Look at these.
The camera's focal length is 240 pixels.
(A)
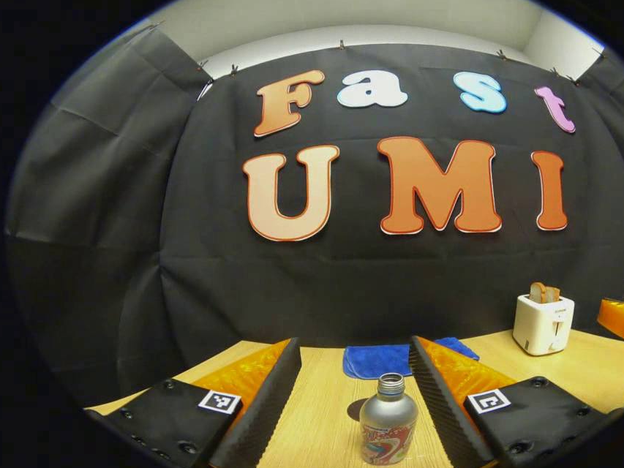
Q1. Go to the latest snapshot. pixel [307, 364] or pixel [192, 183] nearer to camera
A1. Pretty sure it's pixel [307, 364].

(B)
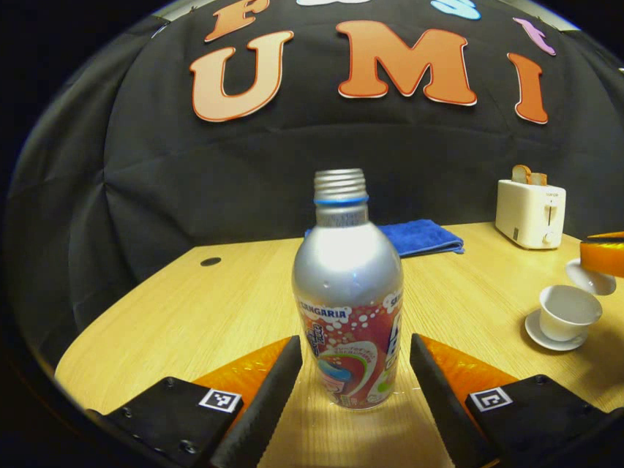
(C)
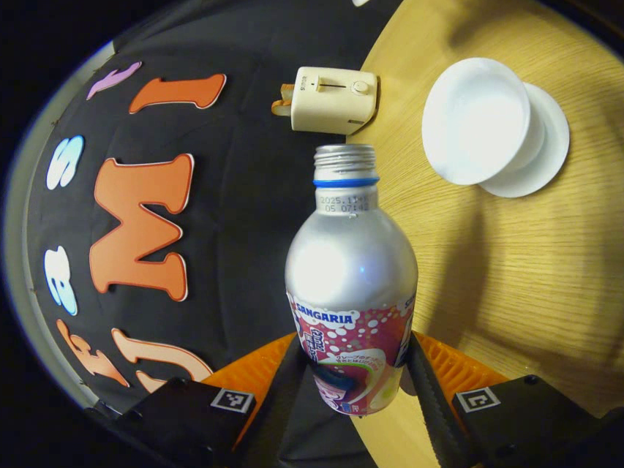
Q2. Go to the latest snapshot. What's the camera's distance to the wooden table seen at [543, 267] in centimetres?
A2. About 8.1 centimetres.

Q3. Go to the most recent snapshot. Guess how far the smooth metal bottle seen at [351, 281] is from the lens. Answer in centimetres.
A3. The camera is 8.4 centimetres from the smooth metal bottle seen at [351, 281].

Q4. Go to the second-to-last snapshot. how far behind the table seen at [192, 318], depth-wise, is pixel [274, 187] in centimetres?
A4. 25.8 centimetres more distance.

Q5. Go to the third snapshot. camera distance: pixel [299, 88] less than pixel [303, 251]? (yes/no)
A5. no

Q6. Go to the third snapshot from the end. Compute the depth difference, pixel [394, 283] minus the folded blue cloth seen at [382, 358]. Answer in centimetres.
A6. Pixel [394, 283] is 10.7 centimetres farther back.

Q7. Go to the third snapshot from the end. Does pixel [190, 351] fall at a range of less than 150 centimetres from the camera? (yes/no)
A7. yes

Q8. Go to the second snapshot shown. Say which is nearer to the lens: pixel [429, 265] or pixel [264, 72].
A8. Looks like pixel [429, 265].

